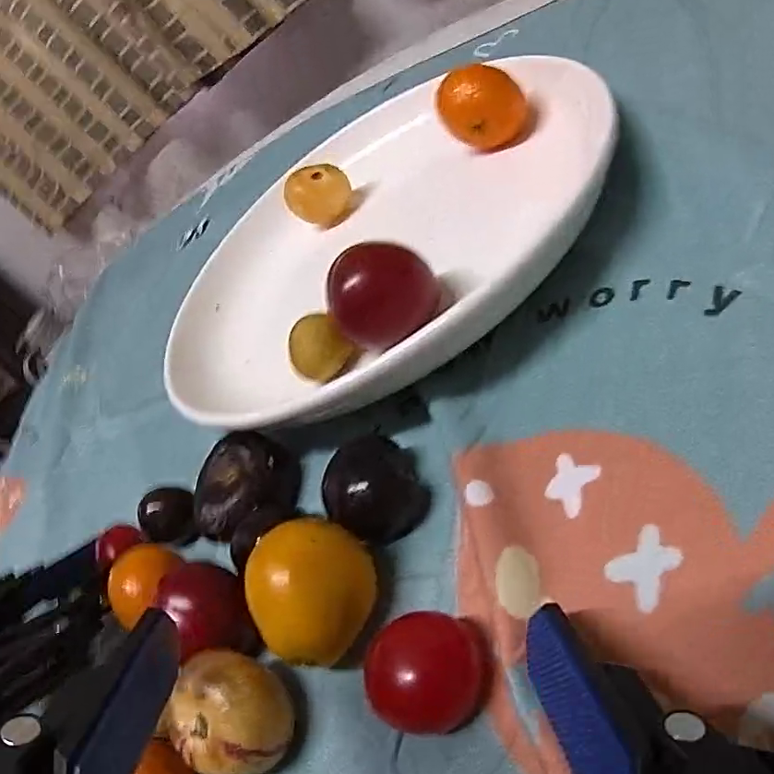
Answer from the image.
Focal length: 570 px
The width of the small red fruit is 3 centimetres.
The camera is separated from the white oval plate by 27 centimetres.
Seen from the camera, the small red fruit lies at a depth of 12 centimetres.
